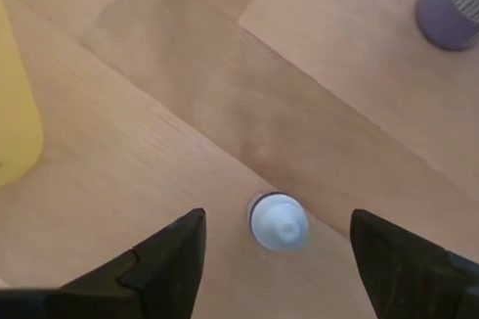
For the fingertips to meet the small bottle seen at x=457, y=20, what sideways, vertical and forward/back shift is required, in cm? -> right 6.6, up 6.9 and forward 3.6
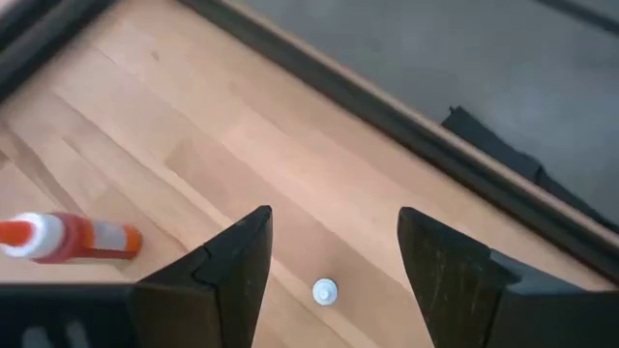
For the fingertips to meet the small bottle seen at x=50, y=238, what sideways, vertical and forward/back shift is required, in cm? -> left 17.4, down 5.0 and forward 7.1
